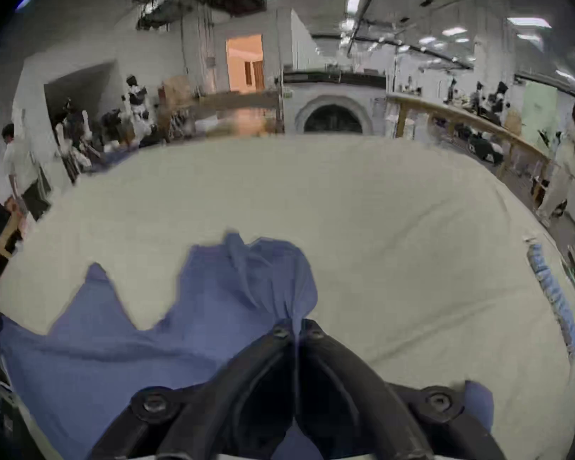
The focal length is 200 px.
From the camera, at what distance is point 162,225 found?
333 mm

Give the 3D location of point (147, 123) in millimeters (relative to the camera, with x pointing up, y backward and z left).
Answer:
(1899, -2716, 2517)

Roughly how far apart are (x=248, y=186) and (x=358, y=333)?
34.4 centimetres

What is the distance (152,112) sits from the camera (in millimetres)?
3084

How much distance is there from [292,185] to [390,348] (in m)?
0.332

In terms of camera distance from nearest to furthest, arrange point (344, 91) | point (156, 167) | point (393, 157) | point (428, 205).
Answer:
point (428, 205) → point (393, 157) → point (156, 167) → point (344, 91)

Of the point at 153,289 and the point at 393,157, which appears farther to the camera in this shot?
the point at 393,157

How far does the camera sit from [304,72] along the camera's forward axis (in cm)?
86.7

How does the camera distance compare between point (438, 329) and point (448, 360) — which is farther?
point (438, 329)

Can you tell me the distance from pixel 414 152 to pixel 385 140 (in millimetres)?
124

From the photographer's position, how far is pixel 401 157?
0.512m

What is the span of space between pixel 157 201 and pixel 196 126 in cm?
362.5

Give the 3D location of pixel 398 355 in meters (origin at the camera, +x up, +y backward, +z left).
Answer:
(-0.123, -0.152, -0.108)

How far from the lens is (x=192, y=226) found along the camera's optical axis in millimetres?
325

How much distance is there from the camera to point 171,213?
1.189 feet

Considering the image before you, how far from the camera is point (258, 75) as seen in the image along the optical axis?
16.091ft

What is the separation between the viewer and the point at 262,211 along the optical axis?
33.9cm

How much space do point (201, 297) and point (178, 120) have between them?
466.8 cm

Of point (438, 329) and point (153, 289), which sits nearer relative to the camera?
point (438, 329)

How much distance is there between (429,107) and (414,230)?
3.282 ft

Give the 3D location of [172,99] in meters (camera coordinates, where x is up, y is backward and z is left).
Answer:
(0.954, -1.119, 0.847)

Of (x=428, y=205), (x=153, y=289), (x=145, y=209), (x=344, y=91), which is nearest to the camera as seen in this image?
(x=153, y=289)

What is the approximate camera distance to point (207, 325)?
19.4 cm
